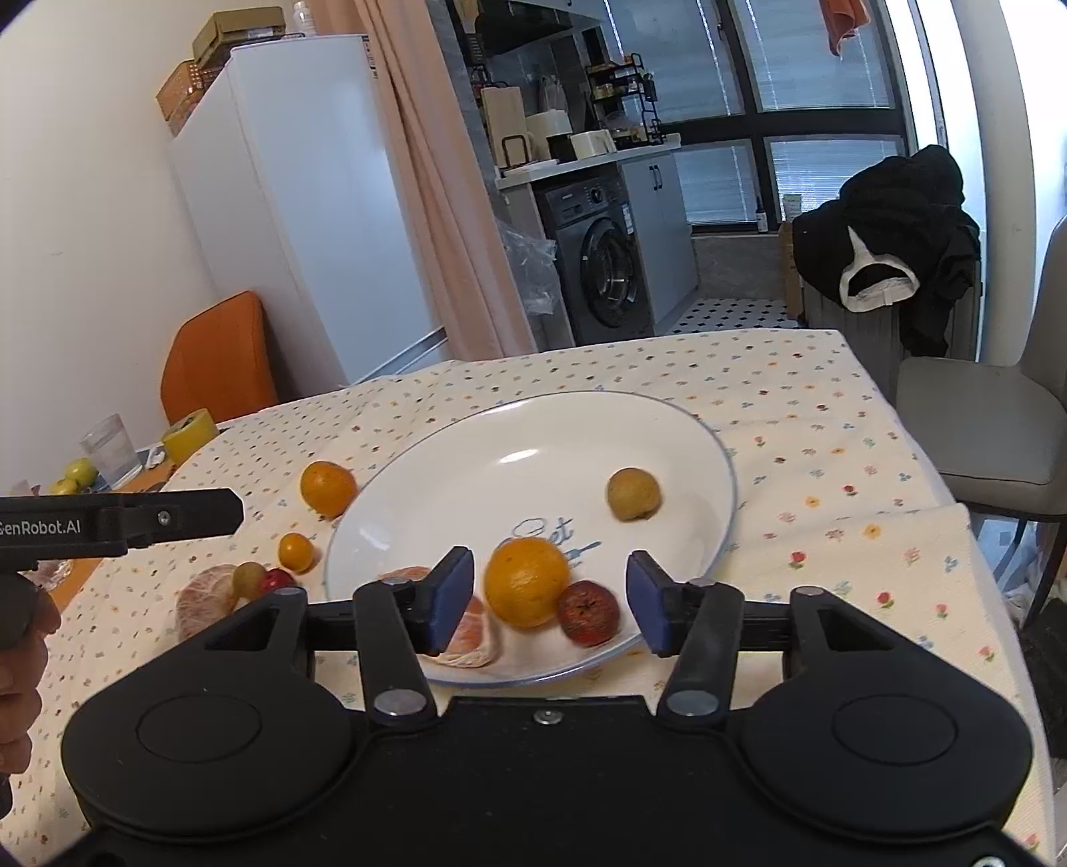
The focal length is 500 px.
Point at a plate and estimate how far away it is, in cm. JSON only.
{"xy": [524, 467], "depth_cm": 31.1}
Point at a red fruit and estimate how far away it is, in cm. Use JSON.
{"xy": [587, 609], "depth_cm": 18.4}
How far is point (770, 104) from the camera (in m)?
1.928
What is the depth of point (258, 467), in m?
0.456
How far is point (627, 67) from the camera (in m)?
2.115
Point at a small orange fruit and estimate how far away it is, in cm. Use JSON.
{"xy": [327, 485], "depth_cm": 32.6}
